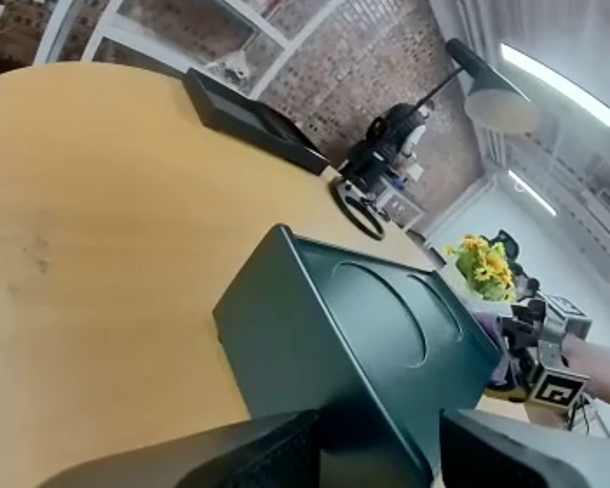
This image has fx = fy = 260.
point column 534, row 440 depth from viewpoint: 4.1 centimetres
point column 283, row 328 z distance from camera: 11.9 centimetres
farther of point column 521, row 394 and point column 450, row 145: point column 450, row 145
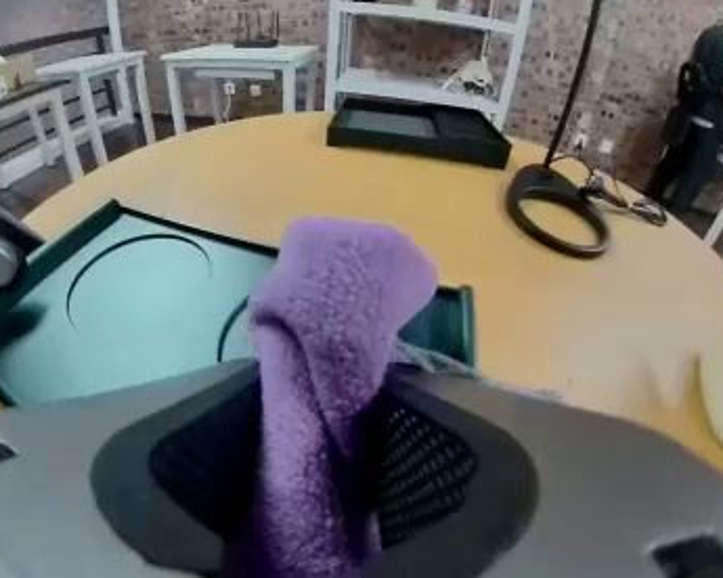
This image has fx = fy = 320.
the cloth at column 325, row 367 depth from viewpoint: 8.9 centimetres
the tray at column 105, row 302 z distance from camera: 13.8 centimetres
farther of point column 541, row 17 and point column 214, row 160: point column 541, row 17
